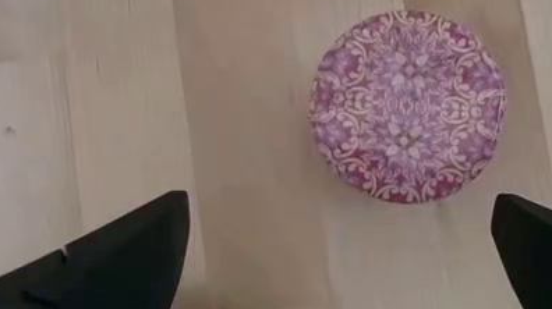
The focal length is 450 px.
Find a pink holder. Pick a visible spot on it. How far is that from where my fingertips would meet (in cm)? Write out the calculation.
Where the fingertips would meet: pixel (347, 215), depth: about 10.9 cm
Pink holder: pixel (409, 105), depth: about 14.4 cm
Ahead = object depth - fingertip depth = 14.4 - 10.9 = 3.5 cm
Right of the fingertips: about 2.3 cm
Down from the fingertips: about -2.9 cm
Straight-line distance = sqrt(ahead^2 + right^2 + down^2) = sqrt(3.5^2 + 2.3^2 + (-2.9)^2) = 5.1 cm
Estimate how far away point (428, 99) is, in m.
0.143
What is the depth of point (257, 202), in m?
0.182
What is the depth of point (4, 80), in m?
0.186
